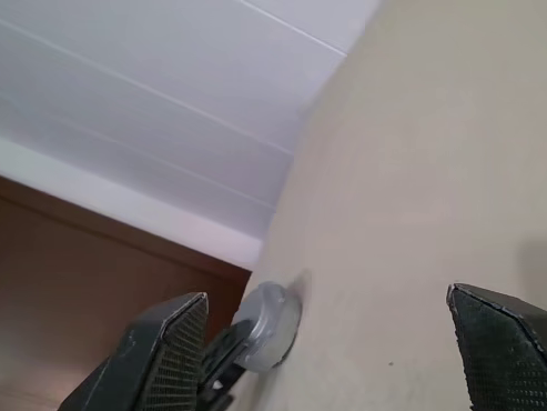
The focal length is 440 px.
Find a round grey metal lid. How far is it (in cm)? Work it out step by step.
Position in the image: (273, 310)
Edges: (244, 367), (283, 289)
Size in the image = √((283 - 244)² + (367 - 289)²) = 87 px
Actual size ≈ 8.3 cm
Distance from the camera = focal length × actual size / size in the image = 440 × 8.3 / 87 = 42.0 cm
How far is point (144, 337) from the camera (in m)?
0.074
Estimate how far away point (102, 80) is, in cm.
93.2
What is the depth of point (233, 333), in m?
0.428
